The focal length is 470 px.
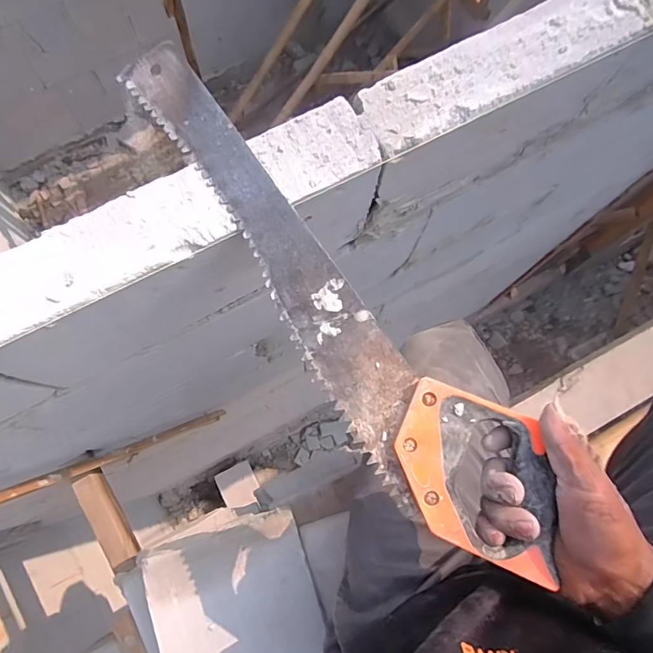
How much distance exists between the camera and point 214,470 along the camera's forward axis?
8.572 ft

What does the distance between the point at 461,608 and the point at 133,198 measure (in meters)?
0.42

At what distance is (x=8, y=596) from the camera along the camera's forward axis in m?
1.16

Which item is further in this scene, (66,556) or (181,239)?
(66,556)

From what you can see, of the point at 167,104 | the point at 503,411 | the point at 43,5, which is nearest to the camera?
the point at 503,411

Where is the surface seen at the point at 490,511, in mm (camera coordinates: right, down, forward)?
(124, 141, 348)

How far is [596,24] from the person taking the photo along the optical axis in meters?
0.47

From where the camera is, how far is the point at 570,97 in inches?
21.64

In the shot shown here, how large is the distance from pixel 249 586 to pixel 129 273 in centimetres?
41.4

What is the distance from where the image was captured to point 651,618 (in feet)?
1.03

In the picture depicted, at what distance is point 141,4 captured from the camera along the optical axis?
230.5 cm

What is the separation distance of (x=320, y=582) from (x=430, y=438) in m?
0.34

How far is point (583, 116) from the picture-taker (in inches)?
24.19

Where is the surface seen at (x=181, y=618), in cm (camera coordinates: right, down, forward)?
(-17.7, 35.7, 54.2)

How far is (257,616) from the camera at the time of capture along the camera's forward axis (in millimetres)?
558

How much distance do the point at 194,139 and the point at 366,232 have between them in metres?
0.23

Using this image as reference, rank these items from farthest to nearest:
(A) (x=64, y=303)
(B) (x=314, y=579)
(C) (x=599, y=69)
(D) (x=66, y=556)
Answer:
(D) (x=66, y=556), (B) (x=314, y=579), (C) (x=599, y=69), (A) (x=64, y=303)

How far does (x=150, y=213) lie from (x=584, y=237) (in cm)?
245.7

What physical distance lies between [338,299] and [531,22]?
334mm

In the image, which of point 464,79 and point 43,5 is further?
point 43,5

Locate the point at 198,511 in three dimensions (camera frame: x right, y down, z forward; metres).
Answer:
(-0.722, 1.051, 2.552)

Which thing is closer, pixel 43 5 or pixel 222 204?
pixel 222 204

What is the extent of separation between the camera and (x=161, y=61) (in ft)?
1.47
